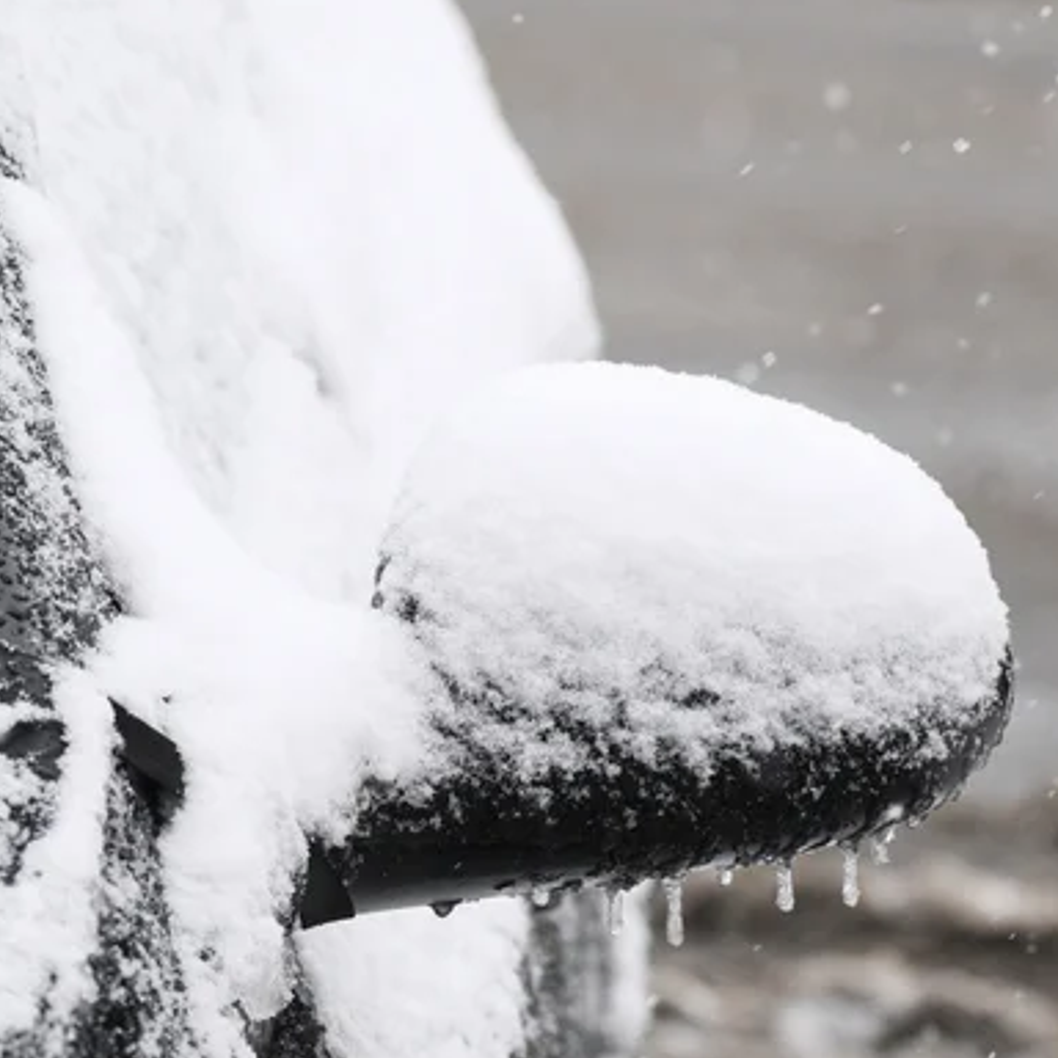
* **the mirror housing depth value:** 40.9 inches
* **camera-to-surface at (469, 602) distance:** 41.1 inches
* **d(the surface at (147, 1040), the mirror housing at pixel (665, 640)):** 9.3 inches
